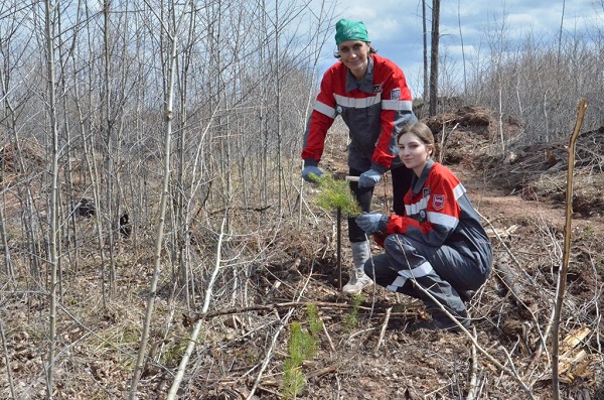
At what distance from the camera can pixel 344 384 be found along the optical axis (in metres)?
2.32

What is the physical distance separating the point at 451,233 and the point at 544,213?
298 cm

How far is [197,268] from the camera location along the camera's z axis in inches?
121

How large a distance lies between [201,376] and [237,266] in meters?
0.98

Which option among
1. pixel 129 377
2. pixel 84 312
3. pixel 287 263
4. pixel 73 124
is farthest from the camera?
pixel 73 124

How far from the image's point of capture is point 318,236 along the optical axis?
3984mm

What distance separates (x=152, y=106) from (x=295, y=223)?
1.50m

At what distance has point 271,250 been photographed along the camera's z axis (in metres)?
3.77

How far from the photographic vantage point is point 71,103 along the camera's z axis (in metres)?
4.42

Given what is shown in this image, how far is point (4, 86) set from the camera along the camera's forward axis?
2723mm

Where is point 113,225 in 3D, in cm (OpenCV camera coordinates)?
(-122, 16, 344)

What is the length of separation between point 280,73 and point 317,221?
4.19 feet

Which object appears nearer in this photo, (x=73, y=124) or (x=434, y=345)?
(x=434, y=345)

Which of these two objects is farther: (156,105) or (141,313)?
(156,105)

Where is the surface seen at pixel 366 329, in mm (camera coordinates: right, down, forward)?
(329, 657, 2686)

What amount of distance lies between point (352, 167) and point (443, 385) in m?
1.36

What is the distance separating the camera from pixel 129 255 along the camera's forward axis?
4.03 metres

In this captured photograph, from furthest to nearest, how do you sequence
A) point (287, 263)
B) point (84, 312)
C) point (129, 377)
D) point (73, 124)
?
point (73, 124), point (287, 263), point (84, 312), point (129, 377)

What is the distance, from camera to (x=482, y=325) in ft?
9.20

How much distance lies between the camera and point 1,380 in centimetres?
241

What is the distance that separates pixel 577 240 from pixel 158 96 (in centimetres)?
328

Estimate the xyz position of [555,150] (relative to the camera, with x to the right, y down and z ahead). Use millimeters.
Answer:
(3604, -702, 7551)
